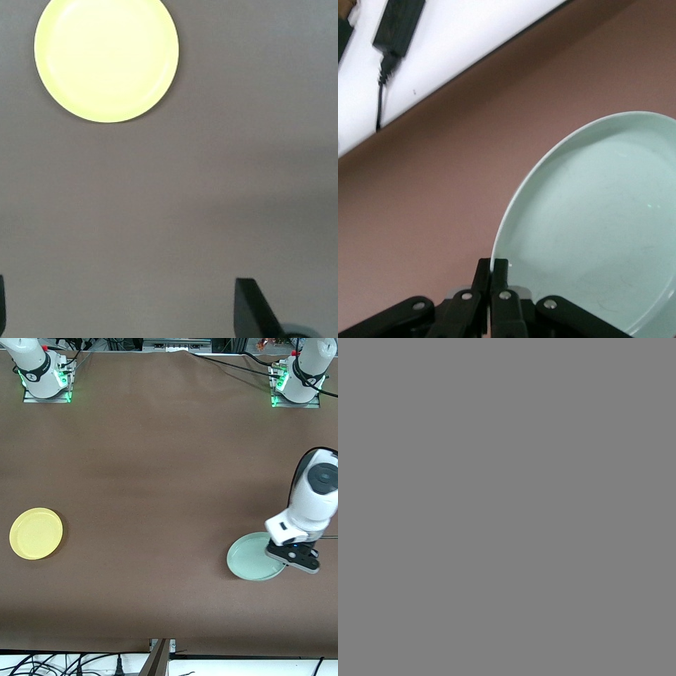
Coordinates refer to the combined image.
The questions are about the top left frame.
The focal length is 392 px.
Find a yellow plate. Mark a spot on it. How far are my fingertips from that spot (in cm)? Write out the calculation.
Where the fingertips would meet: at (123, 287), depth: about 16.4 cm
Yellow plate: at (108, 48), depth: about 51.2 cm
Forward = object depth - fingertip depth = 51.2 - 16.4 = 34.8 cm
Right of the fingertips: about -4.3 cm
Down from the fingertips: about -18.8 cm
Total distance = sqrt(forward^2 + right^2 + down^2) = sqrt(34.8^2 + (-4.3)^2 + (-18.8)^2) = 39.8 cm
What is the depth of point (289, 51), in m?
0.52
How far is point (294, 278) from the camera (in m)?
0.58
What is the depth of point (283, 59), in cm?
52.1
